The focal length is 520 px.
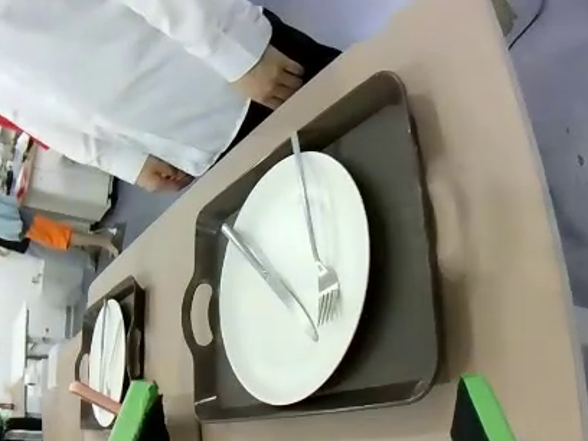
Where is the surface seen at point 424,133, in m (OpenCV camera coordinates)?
(0.110, -0.075, 0.433)

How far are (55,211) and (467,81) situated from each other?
15.103 feet

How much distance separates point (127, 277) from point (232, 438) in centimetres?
50.1

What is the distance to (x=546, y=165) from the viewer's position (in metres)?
1.17

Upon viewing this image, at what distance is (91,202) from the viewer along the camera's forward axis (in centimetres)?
444.4

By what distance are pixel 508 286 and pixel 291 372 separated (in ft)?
0.80

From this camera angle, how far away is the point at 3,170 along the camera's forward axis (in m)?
4.60

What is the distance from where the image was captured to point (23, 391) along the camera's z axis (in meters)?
3.60

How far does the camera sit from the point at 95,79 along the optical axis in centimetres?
78.4

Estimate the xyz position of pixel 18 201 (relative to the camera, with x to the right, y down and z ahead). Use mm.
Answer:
(-2365, -195, 4058)

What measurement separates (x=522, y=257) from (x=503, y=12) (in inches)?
50.36

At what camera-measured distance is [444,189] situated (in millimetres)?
404

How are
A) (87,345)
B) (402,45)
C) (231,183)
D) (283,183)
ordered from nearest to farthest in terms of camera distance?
(402,45) → (283,183) → (231,183) → (87,345)

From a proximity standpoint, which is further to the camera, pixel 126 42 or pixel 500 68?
pixel 126 42

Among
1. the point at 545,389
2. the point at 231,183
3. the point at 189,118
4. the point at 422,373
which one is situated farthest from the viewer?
the point at 189,118

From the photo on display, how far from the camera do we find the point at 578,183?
1085mm

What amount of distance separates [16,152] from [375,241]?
5.00 metres

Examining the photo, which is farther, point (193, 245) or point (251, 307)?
point (193, 245)

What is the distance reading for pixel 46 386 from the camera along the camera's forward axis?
7.682 feet

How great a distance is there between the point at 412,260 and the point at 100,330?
0.85m

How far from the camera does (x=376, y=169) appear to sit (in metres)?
0.47

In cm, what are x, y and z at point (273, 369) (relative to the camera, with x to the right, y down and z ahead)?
(-2.2, 15.3, 52.4)

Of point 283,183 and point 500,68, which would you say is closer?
point 500,68
